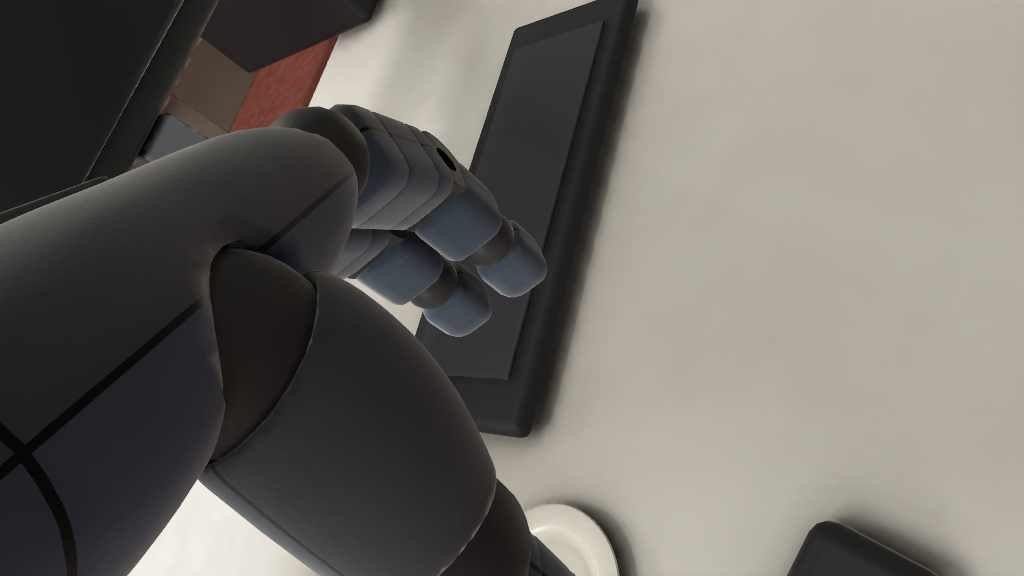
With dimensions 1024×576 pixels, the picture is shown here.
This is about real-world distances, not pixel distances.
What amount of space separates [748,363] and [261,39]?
101.9 centimetres

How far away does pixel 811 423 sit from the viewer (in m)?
0.411

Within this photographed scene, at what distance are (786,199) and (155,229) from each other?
1.583 feet

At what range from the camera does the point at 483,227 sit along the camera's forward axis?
162 millimetres

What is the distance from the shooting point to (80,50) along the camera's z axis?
0.628m

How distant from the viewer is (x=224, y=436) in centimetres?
6.9

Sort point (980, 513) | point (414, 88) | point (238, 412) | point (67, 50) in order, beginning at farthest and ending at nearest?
1. point (414, 88)
2. point (67, 50)
3. point (980, 513)
4. point (238, 412)

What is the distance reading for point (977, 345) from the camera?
377 mm

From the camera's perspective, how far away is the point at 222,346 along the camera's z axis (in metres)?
0.067

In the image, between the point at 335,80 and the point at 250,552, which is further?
the point at 335,80

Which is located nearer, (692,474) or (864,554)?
(864,554)

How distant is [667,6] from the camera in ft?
2.147

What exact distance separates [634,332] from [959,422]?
21.2 cm

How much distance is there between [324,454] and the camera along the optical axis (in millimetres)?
71

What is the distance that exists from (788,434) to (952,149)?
0.680 feet

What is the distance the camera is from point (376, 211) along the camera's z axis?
130mm

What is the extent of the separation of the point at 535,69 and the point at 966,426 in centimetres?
48.3

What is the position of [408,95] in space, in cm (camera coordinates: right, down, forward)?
(-13.3, -24.7, 88.2)

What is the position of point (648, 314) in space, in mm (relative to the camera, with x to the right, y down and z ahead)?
(102, 20, 515)

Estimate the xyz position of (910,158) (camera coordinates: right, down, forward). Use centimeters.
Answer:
(25.8, -8.4, 44.6)

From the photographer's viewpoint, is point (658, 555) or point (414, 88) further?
point (414, 88)

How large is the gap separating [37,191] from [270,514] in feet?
2.172

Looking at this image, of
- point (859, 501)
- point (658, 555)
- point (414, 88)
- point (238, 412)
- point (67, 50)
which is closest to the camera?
point (238, 412)
